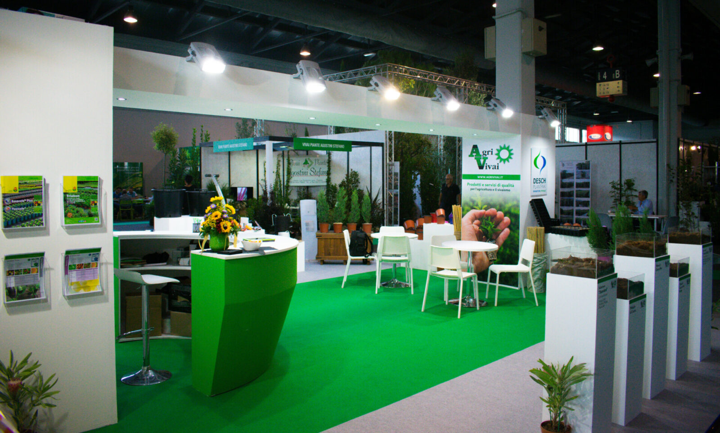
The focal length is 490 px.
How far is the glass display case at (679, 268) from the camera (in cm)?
406.2
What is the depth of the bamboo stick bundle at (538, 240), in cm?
722.3
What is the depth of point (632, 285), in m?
3.189
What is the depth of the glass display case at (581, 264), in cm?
294.9
